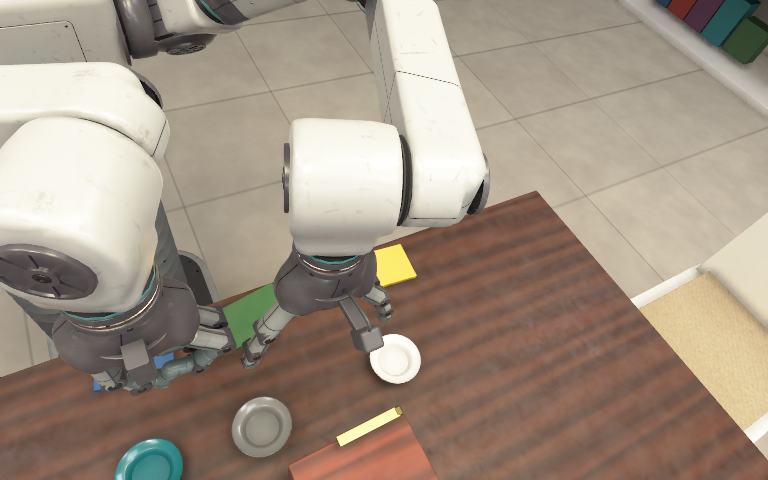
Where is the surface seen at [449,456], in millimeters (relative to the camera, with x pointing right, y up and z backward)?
(117, -387, -866)

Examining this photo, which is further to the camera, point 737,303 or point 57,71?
point 737,303

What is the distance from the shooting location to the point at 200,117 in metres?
2.321

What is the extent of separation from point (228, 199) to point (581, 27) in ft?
9.292

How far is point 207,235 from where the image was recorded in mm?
1944

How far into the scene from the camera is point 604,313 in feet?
3.616

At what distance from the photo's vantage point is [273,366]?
90.9 cm

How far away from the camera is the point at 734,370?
133.7 cm

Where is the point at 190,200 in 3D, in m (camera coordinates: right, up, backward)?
(-0.811, 0.166, -2.030)

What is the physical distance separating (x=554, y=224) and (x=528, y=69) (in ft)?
6.930

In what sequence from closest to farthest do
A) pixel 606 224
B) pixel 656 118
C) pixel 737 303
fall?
1. pixel 737 303
2. pixel 606 224
3. pixel 656 118

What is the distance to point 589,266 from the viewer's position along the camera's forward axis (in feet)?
3.859

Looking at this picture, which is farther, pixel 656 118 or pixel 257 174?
pixel 656 118

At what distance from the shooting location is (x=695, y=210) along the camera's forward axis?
2507 mm

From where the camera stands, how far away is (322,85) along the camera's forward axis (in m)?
2.609

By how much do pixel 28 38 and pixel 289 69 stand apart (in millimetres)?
2143

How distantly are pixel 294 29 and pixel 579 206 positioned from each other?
6.257 feet

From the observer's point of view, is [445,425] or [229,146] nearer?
[445,425]

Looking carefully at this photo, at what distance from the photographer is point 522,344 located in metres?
1.022

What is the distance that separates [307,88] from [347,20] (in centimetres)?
73.8

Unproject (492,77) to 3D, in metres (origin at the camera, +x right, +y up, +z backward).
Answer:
(0.652, 0.977, -2.911)

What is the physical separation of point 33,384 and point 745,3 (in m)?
4.263

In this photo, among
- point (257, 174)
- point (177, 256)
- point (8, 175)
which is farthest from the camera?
point (257, 174)
